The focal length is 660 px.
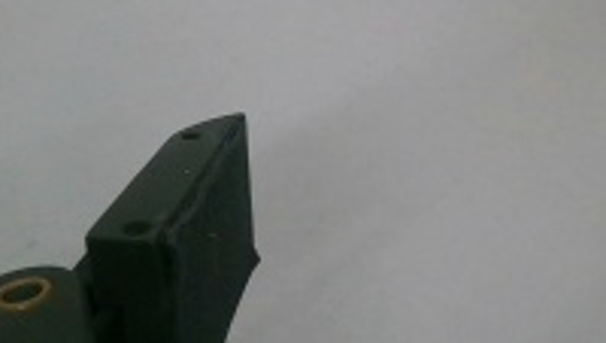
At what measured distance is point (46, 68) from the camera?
0.178m

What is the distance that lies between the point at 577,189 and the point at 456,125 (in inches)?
1.72

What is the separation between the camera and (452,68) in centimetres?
20.8

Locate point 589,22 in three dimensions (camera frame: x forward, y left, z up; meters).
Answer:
(0.231, -0.106, 0.055)

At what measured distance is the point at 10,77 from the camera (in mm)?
174

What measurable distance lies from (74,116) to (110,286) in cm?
10.9

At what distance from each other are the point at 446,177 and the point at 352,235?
0.116 feet

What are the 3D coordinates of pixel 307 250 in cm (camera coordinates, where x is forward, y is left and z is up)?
(17.2, -0.2, -2.0)

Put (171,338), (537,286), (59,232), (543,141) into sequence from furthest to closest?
1. (543,141)
2. (537,286)
3. (59,232)
4. (171,338)

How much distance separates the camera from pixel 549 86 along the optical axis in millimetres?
214

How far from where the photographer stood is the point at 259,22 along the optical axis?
19.9cm

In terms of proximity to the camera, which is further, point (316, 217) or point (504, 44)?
point (504, 44)

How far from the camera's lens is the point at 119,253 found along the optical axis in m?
0.073

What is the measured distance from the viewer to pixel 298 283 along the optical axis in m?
0.168

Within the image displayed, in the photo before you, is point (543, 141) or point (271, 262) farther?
point (543, 141)

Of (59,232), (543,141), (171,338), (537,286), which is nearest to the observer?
(171,338)

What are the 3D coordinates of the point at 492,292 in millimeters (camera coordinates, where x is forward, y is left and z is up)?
(178, -52, -34)

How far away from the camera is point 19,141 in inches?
6.62

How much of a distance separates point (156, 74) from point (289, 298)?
7.1cm

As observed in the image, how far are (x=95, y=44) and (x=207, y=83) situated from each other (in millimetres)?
31

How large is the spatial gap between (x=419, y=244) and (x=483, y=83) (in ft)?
0.205

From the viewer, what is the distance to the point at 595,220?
0.195 metres

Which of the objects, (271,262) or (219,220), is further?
(271,262)
